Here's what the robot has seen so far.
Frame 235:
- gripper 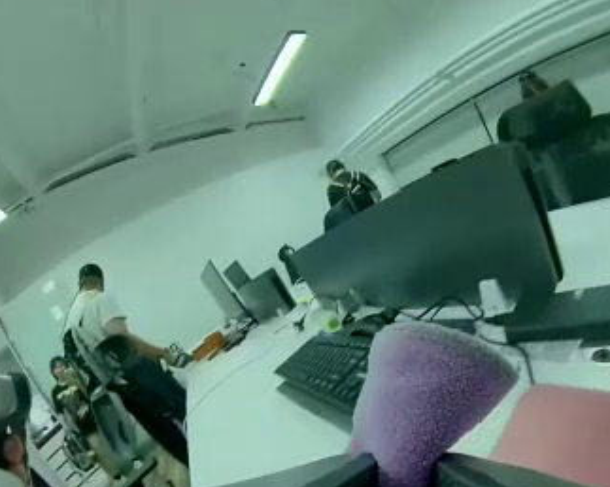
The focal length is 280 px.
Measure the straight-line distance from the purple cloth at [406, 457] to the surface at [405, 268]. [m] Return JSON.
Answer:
{"estimate_m": 0.52}
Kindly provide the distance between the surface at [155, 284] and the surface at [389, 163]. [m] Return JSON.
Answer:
{"estimate_m": 3.83}
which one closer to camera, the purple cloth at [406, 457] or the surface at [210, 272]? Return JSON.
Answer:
{"estimate": "purple cloth at [406, 457]"}
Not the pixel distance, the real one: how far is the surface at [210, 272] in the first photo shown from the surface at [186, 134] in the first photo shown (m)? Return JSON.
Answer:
{"estimate_m": 3.53}
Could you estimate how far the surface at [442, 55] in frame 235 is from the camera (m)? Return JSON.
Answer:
{"estimate_m": 2.83}
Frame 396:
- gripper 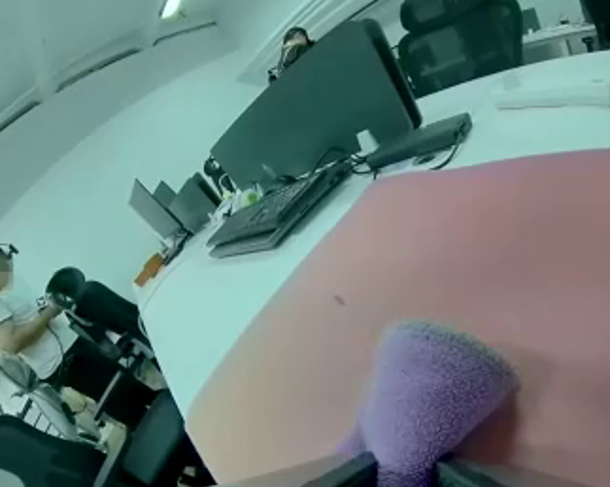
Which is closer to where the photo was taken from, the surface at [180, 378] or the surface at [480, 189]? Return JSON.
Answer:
{"estimate": "surface at [480, 189]"}
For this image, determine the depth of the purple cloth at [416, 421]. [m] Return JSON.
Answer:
{"estimate_m": 0.08}
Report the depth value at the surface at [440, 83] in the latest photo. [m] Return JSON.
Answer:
{"estimate_m": 1.05}
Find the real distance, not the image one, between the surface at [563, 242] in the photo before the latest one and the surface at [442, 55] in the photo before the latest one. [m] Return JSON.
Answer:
{"estimate_m": 3.30}
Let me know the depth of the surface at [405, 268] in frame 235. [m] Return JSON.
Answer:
{"estimate_m": 0.56}
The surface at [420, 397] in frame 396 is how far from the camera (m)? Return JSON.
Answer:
{"estimate_m": 0.08}
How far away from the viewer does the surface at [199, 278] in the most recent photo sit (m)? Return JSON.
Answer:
{"estimate_m": 0.75}
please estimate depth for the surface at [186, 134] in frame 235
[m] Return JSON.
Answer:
{"estimate_m": 4.50}
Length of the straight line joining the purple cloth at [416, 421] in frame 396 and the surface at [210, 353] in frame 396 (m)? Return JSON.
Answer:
{"estimate_m": 0.33}
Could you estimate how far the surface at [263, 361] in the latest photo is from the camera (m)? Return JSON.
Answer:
{"estimate_m": 0.26}
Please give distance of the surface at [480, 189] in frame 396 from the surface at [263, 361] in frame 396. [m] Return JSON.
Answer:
{"estimate_m": 0.27}
